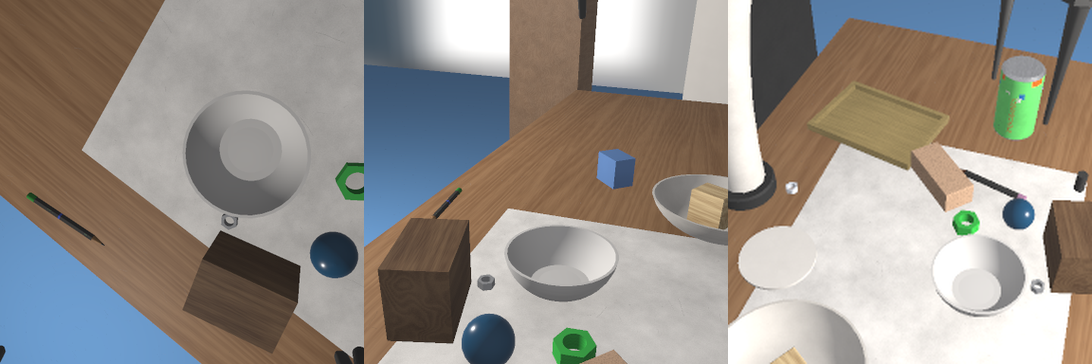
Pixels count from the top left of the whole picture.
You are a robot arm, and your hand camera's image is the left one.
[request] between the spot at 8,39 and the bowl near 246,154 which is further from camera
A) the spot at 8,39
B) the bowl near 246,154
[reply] A
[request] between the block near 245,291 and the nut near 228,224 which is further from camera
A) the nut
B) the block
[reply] A
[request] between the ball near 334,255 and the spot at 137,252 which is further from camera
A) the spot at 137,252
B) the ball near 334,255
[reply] A
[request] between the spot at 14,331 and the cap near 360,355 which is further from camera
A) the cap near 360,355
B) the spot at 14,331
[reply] B
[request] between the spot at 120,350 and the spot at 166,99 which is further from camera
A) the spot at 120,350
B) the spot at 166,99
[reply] A
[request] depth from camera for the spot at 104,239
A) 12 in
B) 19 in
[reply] B
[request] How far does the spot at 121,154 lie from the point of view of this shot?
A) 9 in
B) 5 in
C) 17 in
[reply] C
